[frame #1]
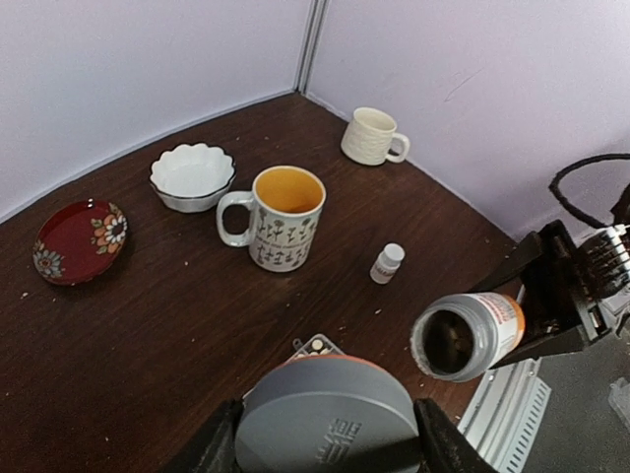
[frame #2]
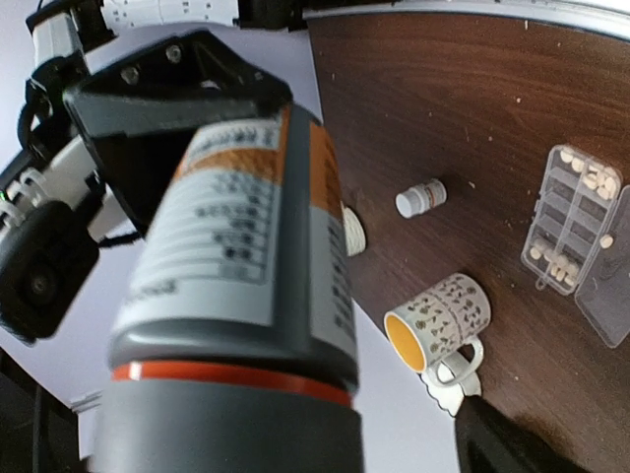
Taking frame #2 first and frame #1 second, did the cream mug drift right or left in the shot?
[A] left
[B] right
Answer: [A] left
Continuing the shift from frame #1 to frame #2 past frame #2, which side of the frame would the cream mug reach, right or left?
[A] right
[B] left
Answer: [A] right
